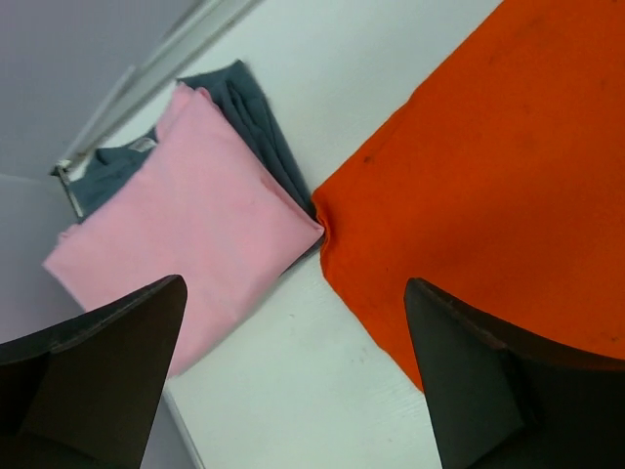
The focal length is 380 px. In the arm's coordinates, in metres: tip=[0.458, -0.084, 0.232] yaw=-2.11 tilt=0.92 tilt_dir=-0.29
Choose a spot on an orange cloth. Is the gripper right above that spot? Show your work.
Orange cloth: at (484, 192)
Spot straight below the gripper: (376, 257)
Gap right in the picture ≈ 0.093 m
Gap up in the picture ≈ 0.057 m
Picture right, in the arm's axes = (cos(yaw), sin(yaw)) = (cos(-2.11), sin(-2.11)) = (-0.513, -0.858)
Picture up, in the arm's axes = (-sin(yaw), cos(yaw)) = (0.858, -0.513)
Move = gap right × picture right + gap up × picture up = 0.093 × (-0.513, -0.858) + 0.057 × (0.858, -0.513) = (0.001, -0.109) m
Target = tip + move = (0.458, -0.084) + (0.001, -0.109) = (0.459, -0.193) m
Length of the move = √(0.001² + (-0.109)²) = 0.109 m
Lined up (within 0.02 m)? 0.109 ≥ 0.02, so no
